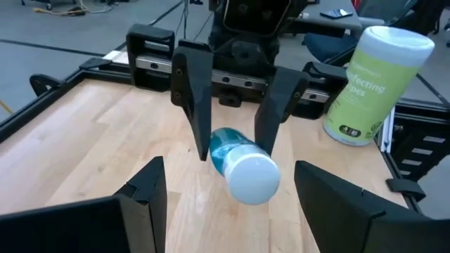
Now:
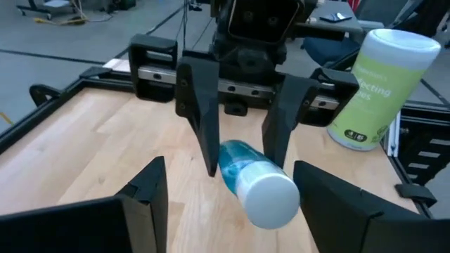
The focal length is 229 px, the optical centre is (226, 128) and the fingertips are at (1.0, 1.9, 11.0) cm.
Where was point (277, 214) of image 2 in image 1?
[258, 193]
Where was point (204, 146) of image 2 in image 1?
[196, 133]
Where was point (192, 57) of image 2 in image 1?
[187, 48]
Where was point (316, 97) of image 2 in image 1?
[306, 89]
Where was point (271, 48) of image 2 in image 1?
[265, 41]
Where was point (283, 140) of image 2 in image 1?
[272, 129]
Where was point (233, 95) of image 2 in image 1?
[228, 87]
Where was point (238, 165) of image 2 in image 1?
[226, 148]
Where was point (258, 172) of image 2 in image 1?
[244, 152]
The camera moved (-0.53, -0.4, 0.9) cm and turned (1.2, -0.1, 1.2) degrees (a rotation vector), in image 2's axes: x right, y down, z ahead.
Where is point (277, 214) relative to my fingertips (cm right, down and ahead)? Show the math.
In image 1: (258, 193)
Lens distortion: small
Without the rotation = (258, 193) rotated by (-1.2, 0.1, -1.2) degrees = (260, 198)
Shift in x = 260 − 277 = -17 px
Pixels from centre = 260 − 226 = 34 px
Depth = (focal length × move right − pixels from centre × move ahead) / shift = (229 × (-0.53) − 34 × 0.9) / (-17) = (-121.37 − 30.6) / (-17) = -151.97 / (-17) = 8.9 cm
Right of the camera = (x − centre x) × depth / focal length = (277 − 226) × 8.9 / 229 = 2.0 cm
Down from the camera = (y − centre y) × depth / focal length = (214 − 128) × 8.9 / 229 = 3.3 cm
Offset = (right, down, depth) − fingertips = (2.0, 3.3, 8.9) − (1.0, 1.9, 11.0) = (1.0, 1.4, -2.1) cm
If I closed now, would that point be between the fingertips? yes
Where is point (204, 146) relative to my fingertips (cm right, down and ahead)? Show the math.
In image 1: (196, 133)
Lens distortion: small
Without the rotation = (196, 133) rotated by (-1.2, 0.1, -1.2) degrees = (197, 138)
Shift in y = 138 − 146 = -8 px, too small to triangulate
Estimated depth ≈ 14.8 cm
Right of the camera = (x − centre x) × depth / focal length = (204 − 226) × 14.8 / 229 = -1.4 cm
Down from the camera = (y − centre y) × depth / focal length = (146 − 128) × 14.8 / 229 = 1.2 cm
Offset = (right, down, depth) − fingertips = (-1.4, 1.2, 14.8) − (1.0, 1.9, 11.0) = (-2.4, -0.7, 3.8) cm
If I closed now, would that point be between the fingertips? no
